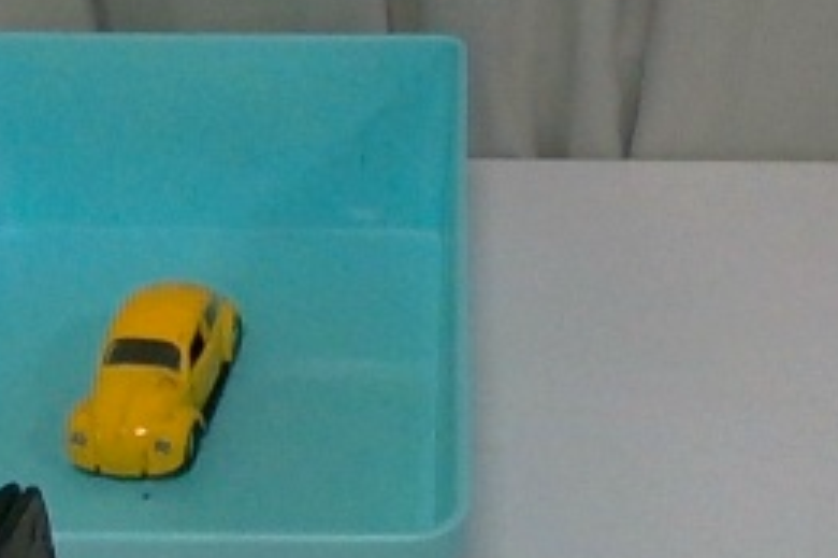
The overall length of the toy near column 172, row 337 works out to 7.8 cm.
The true width of the toy near column 172, row 337 is 4.4 cm.
The distance from the camera to the toy near column 172, row 337 is 46.8 cm.
